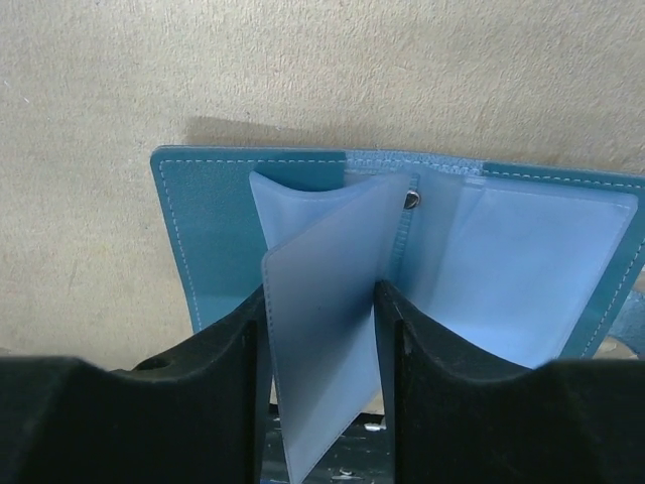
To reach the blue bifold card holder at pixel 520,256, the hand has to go right.
